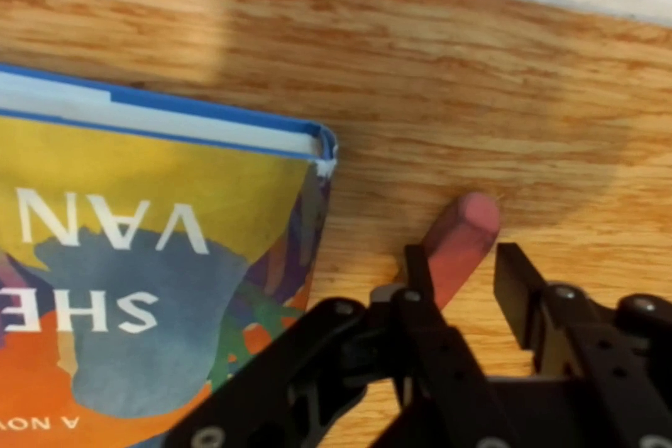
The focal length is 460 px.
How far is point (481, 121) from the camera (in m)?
0.16
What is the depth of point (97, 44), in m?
0.12
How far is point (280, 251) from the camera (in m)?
0.13
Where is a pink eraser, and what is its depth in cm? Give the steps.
Location: (460, 238)
Opposite edges: (432, 226), (479, 263)
Span in pixels = √((479 − 432)² + (263 − 226)²) = 60 px
Real span ≈ 2.2 cm
Distance from the camera = focal length × real span / span in pixels = 460 × 2.2 / 60 = 16.9 cm
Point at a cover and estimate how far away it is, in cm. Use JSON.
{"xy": [147, 232], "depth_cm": 11.8}
